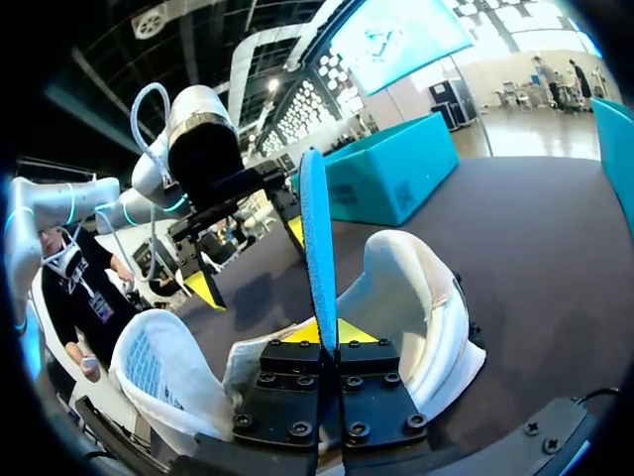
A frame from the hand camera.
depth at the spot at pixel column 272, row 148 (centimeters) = 632.0
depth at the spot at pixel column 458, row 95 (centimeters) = 340.6
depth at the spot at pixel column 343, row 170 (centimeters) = 36.4
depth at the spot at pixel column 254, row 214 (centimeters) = 279.5
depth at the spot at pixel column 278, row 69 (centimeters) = 454.0
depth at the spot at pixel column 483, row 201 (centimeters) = 26.9
